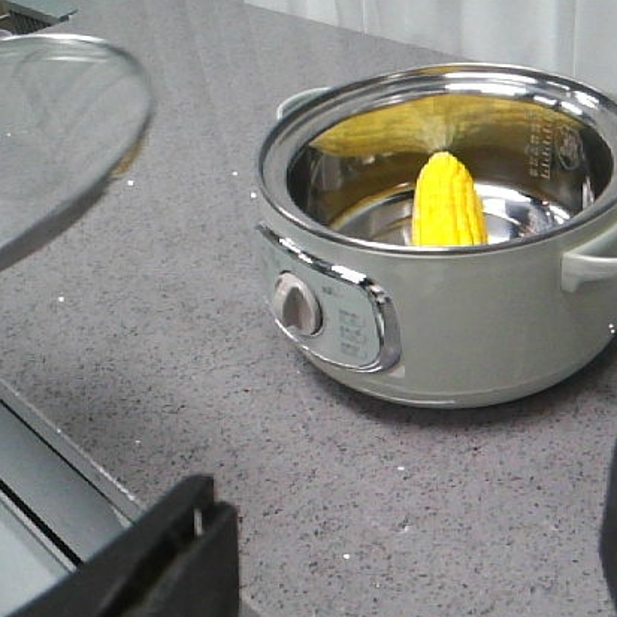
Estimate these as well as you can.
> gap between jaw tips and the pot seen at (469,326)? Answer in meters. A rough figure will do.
0.28 meters.
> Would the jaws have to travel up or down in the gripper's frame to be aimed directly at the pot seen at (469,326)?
Down.
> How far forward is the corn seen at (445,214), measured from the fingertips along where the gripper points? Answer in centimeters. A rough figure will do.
37 centimeters.
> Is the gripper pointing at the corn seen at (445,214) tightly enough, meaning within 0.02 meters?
No.
